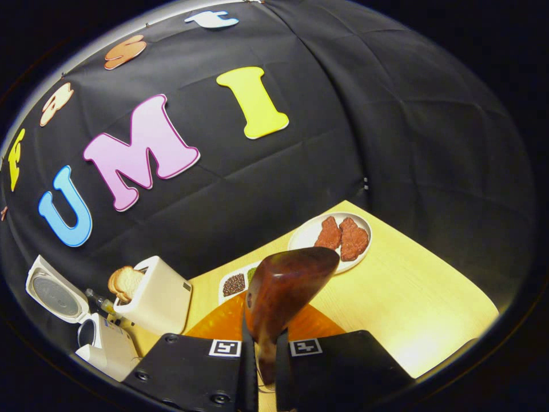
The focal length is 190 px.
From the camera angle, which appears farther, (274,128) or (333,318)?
(274,128)

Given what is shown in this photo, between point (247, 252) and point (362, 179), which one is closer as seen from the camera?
point (247, 252)

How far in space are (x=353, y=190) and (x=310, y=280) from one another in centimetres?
76.3

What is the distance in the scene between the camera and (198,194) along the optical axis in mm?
538

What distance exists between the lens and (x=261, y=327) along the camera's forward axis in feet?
0.226

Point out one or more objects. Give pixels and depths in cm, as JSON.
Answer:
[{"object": "dark wooden spoon", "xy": [285, 292], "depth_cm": 5.9}]

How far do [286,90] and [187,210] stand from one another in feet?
1.893

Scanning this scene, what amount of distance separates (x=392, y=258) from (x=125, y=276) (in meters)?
0.577

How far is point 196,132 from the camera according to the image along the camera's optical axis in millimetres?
481

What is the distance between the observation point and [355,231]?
15.04 inches

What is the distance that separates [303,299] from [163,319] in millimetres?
414

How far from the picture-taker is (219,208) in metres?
0.573

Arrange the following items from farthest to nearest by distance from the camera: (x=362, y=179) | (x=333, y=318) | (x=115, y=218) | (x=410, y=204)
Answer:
(x=362, y=179) > (x=410, y=204) > (x=115, y=218) > (x=333, y=318)

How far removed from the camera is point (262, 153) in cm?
56.7

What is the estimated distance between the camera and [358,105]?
0.549 m

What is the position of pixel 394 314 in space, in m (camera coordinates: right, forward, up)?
(0.194, 0.192, -0.190)

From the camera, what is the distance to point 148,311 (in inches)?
10.11

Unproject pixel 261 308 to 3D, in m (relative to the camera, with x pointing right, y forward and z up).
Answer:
(-0.005, 0.065, -0.049)
